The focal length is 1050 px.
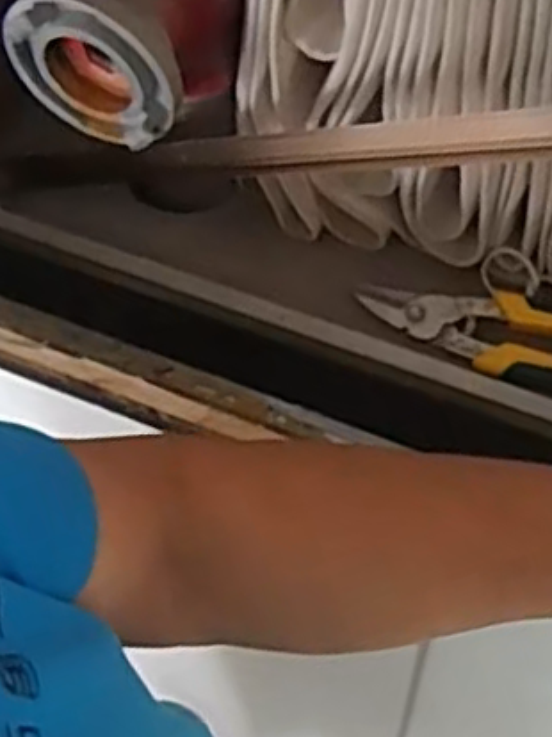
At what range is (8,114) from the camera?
743 mm

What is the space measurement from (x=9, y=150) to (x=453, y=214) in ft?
1.051

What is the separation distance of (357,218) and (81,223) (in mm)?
209

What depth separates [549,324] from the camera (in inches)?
26.77

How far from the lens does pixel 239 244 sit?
77.0 cm

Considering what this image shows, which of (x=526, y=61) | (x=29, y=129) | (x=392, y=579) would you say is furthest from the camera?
(x=29, y=129)

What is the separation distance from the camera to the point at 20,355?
583mm

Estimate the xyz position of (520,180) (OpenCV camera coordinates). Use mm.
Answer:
(151, -116, 649)

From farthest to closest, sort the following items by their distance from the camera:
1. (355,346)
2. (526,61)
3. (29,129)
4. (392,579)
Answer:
(29,129) > (355,346) > (526,61) > (392,579)

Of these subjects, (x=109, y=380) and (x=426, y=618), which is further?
(x=109, y=380)

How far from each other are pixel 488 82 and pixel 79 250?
30.2cm

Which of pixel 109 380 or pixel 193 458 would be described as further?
pixel 109 380

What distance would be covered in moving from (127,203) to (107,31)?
0.703ft

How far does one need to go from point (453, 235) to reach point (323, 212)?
0.093 metres

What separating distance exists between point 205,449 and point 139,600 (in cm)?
6.1

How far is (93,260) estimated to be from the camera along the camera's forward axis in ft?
2.396

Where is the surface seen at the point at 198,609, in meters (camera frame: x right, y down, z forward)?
(-0.029, 0.091, 0.394)

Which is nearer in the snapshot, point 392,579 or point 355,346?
point 392,579

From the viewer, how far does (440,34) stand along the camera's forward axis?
586 mm

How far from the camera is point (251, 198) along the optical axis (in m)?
0.768

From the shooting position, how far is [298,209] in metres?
0.741

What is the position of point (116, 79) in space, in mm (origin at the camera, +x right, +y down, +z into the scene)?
(-94, -172, 629)

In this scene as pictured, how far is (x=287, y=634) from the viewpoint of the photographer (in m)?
0.406
